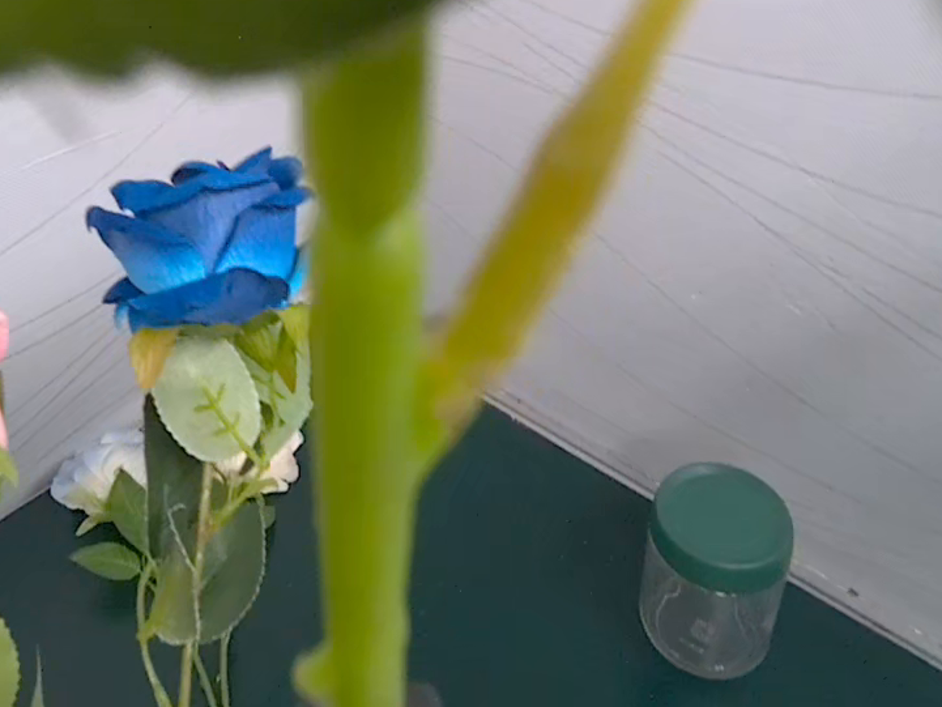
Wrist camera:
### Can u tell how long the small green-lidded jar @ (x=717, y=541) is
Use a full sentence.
Tip to tip, the small green-lidded jar @ (x=717, y=541) measures about 131 mm.

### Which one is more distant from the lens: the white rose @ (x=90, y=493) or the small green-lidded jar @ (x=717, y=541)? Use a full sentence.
Checking the white rose @ (x=90, y=493) against the small green-lidded jar @ (x=717, y=541), the farther from the camera turns out to be the white rose.

